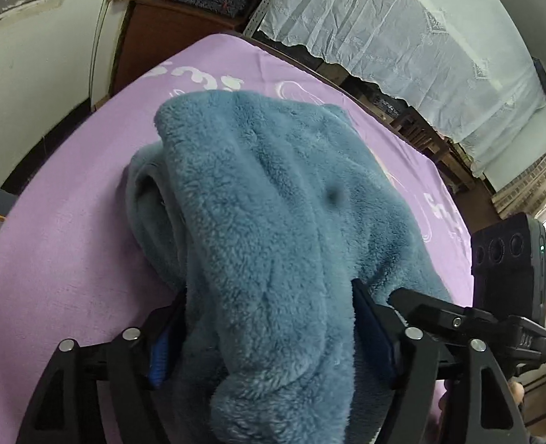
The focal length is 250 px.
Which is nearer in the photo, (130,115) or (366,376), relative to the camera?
(366,376)

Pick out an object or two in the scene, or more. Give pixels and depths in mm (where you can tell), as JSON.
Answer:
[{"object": "thick blue fleece garment", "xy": [263, 205], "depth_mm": 79}, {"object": "brown wooden cabinet", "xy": [167, 37], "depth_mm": 894}, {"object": "purple bed sheet", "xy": [63, 237], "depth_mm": 100}, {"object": "white lace curtain", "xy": [409, 37]}]

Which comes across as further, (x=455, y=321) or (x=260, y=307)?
(x=455, y=321)

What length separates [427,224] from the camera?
1.298 feet

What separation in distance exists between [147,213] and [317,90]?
52.2 centimetres

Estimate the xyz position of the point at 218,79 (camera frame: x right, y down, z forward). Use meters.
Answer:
(-0.076, -0.198, 0.295)

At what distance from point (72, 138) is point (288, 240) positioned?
7.09 inches

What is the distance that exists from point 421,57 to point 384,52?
0.23 metres

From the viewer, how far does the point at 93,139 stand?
141mm

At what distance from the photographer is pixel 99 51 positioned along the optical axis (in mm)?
776

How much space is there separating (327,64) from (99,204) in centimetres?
136.9

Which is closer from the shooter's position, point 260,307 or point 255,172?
point 260,307

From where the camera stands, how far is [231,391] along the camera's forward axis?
56 mm

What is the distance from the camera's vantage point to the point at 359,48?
92.7 cm

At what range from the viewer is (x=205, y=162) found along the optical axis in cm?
7.9

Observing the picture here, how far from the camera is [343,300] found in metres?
0.08

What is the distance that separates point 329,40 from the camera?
0.91 meters

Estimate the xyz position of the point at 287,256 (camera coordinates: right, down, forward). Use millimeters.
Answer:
(4, 10, 73)
